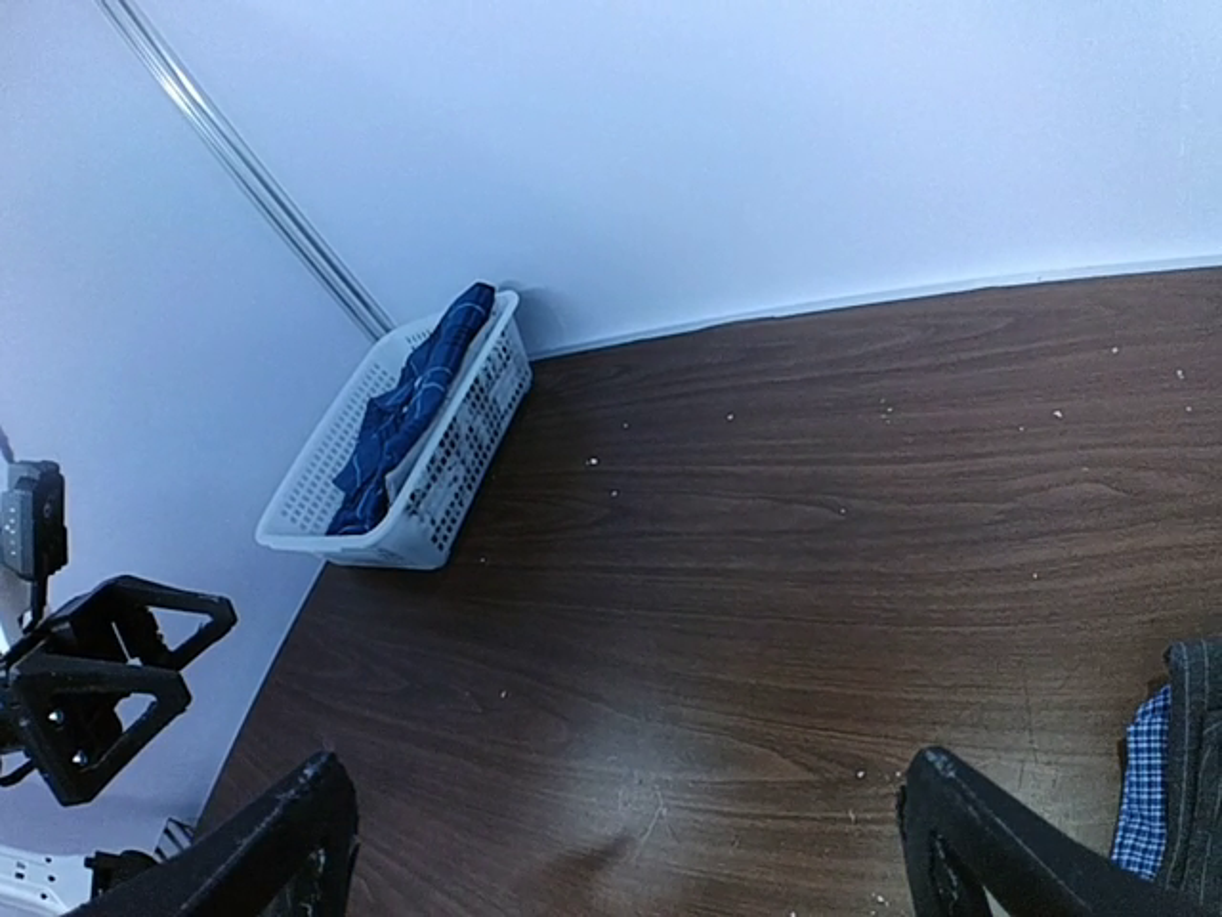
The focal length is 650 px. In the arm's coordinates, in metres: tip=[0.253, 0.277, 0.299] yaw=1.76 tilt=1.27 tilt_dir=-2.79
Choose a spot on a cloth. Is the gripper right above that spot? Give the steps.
Cloth: at (1148, 736)
Spot straight below the gripper: (888, 907)
Gap right in the image ≈ 0.161 m
Gap up in the image ≈ 0.043 m
Image right, in the arm's axes = (cos(yaw), sin(yaw)) = (cos(1.76), sin(1.76)) = (-0.188, 0.982)
Image up, in the arm's axes = (-sin(yaw), cos(yaw)) = (-0.982, -0.188)
Move = gap right * image right + gap up * image up = 0.161 * (-0.188, 0.982) + 0.043 * (-0.982, -0.188) = (-0.072, 0.150) m
Goal = tip + move = (0.253, 0.277) + (-0.072, 0.150) = (0.181, 0.427) m
Distance to move = sqrt((-0.072)^2 + 0.150^2) = 0.166 m
Lined up (within 0.02 m)? 0.166 >= 0.02, so no
